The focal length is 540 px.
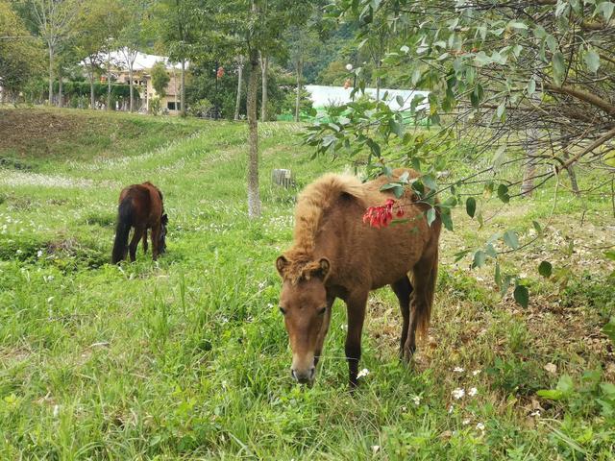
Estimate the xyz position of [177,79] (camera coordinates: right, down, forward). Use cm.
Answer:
(-1165, -1354, 4800)

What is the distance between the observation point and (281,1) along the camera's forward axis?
34.7 feet

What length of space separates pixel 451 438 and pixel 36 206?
12.6 metres

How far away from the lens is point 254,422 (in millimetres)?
3748

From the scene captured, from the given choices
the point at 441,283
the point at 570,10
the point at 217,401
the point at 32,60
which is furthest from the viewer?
the point at 32,60

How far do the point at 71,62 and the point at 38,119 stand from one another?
1288 centimetres

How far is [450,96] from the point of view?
3.34 m

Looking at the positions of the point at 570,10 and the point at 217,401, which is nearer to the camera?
the point at 570,10

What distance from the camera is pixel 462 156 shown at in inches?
196

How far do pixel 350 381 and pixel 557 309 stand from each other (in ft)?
9.57

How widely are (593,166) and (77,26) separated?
38.1m

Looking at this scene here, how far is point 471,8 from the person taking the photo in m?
3.25

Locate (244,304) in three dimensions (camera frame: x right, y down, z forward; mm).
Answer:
(-641, 759, 5465)

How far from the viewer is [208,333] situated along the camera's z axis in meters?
5.01

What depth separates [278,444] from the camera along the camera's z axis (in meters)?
3.53

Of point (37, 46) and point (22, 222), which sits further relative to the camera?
point (37, 46)

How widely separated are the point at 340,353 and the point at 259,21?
25.0 feet

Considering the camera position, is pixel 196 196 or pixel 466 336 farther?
pixel 196 196

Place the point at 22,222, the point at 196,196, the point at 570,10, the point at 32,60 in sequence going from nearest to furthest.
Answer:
the point at 570,10 < the point at 22,222 < the point at 196,196 < the point at 32,60

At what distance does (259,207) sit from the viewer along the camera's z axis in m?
12.3

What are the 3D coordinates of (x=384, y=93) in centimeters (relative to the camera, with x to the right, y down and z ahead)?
(57, -101, 395)

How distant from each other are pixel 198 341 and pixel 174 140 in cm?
2472

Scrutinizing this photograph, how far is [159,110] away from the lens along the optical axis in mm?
45438
